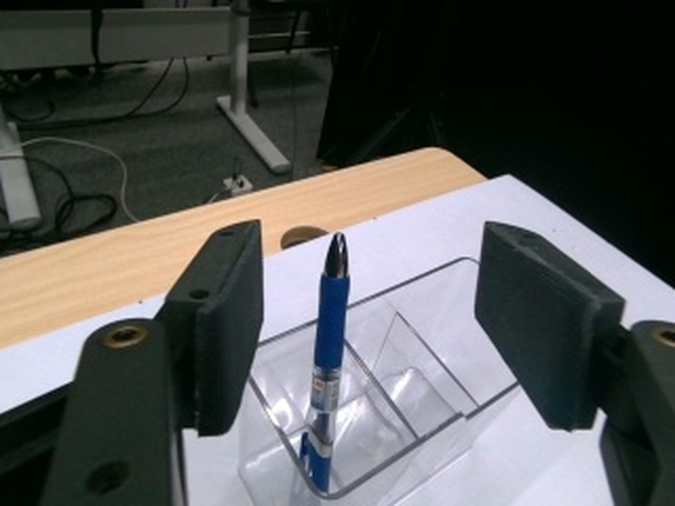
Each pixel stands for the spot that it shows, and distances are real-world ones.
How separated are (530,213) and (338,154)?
3.437 ft

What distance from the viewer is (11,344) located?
287mm

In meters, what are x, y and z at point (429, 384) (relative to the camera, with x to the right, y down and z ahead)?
(0.046, 0.067, 0.231)

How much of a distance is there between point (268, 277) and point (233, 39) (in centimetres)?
136.2

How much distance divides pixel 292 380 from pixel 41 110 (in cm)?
178.5

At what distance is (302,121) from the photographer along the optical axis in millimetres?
1790

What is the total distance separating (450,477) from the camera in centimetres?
25.1

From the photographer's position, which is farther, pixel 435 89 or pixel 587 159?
pixel 435 89

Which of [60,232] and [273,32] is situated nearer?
[60,232]

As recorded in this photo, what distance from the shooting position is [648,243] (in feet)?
2.890

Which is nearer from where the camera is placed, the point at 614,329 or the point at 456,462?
the point at 614,329

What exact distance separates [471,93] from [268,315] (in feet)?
3.571

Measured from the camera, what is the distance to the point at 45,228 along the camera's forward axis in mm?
1198

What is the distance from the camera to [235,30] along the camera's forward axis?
144.6cm

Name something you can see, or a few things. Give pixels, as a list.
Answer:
- clear organiser (441, 397)

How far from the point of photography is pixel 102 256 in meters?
0.351

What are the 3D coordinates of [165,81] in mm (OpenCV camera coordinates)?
(-701, -702, 1865)

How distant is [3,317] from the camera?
300 millimetres
